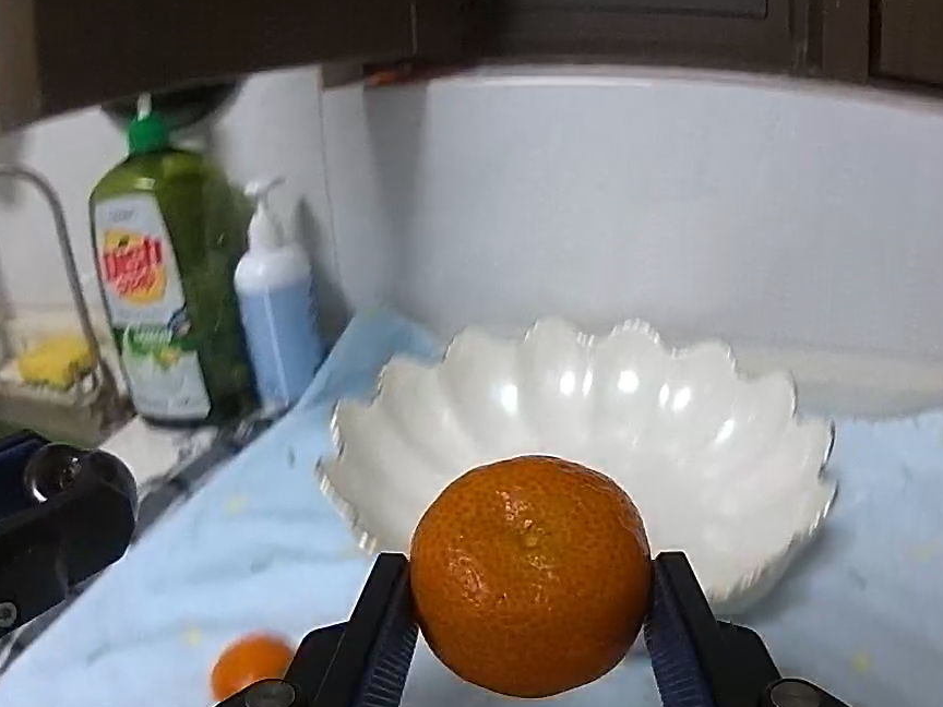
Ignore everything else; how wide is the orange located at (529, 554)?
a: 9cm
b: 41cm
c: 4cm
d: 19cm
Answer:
c
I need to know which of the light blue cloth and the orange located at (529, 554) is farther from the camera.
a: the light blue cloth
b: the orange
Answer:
a
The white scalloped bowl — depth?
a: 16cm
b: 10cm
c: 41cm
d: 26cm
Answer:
c
